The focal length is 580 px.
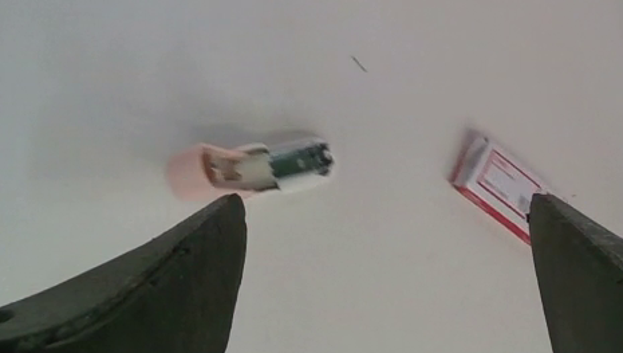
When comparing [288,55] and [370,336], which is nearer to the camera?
[370,336]

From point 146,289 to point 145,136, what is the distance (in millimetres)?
224

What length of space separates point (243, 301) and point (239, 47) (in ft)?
0.457

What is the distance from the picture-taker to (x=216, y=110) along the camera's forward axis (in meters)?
0.322

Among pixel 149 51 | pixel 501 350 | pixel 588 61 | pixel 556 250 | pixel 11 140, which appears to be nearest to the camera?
pixel 556 250

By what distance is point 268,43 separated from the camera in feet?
1.117

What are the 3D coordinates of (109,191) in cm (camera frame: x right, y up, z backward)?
(-9.6, -0.6, -29.7)

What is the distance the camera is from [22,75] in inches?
11.69

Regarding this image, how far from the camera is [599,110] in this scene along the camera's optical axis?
412 millimetres

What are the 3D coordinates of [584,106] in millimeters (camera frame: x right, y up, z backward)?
(205, 52, -408)

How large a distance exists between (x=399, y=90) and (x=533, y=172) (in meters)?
0.110

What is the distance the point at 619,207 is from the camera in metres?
0.395

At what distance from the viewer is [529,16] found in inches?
16.19

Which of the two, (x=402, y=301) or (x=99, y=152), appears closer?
(x=99, y=152)

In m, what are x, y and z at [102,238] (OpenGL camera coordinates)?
(-0.097, -0.028, -0.291)

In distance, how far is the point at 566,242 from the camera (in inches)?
4.47

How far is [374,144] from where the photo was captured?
0.346m

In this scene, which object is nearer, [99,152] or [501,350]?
[99,152]

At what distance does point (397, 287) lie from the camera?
0.329 m

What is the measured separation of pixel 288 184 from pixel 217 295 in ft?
0.599

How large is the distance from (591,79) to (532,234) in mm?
330

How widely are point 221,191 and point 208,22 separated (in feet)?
0.395

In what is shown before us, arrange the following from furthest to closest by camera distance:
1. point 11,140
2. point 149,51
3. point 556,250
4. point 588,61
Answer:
point 588,61 → point 149,51 → point 11,140 → point 556,250
